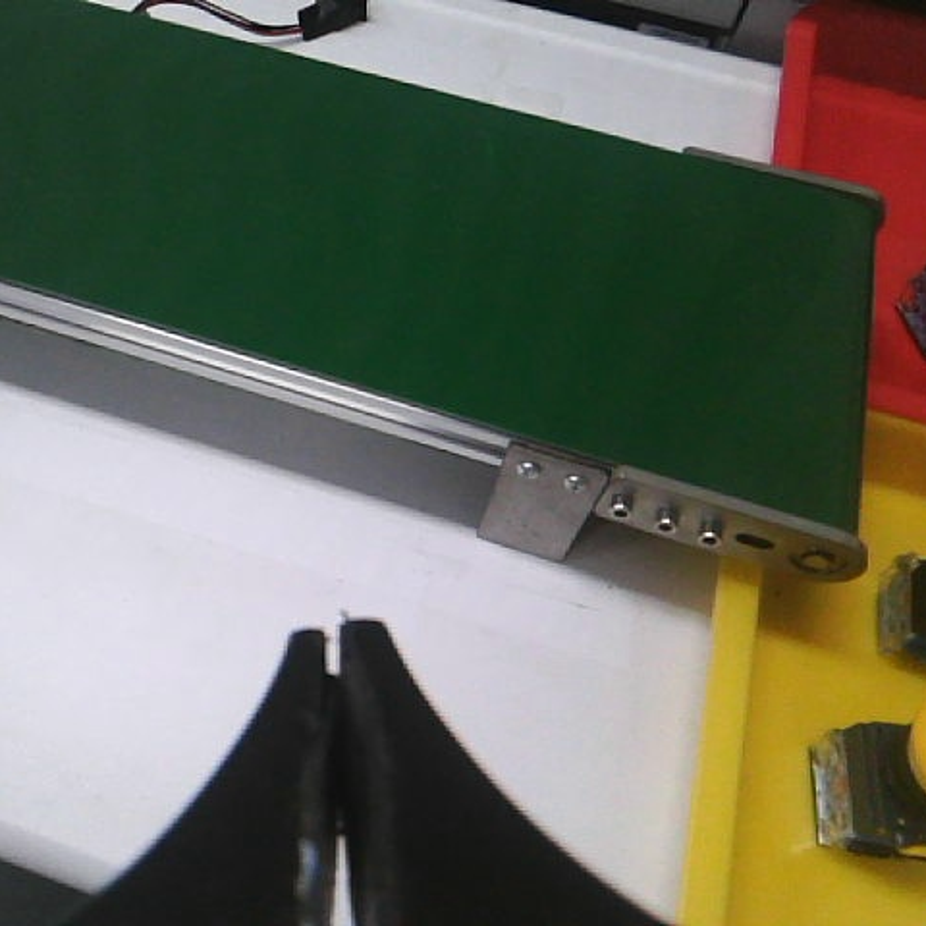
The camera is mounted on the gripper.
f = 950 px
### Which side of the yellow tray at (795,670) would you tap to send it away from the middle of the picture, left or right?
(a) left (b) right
a

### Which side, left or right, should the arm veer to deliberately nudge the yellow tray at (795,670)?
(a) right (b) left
a

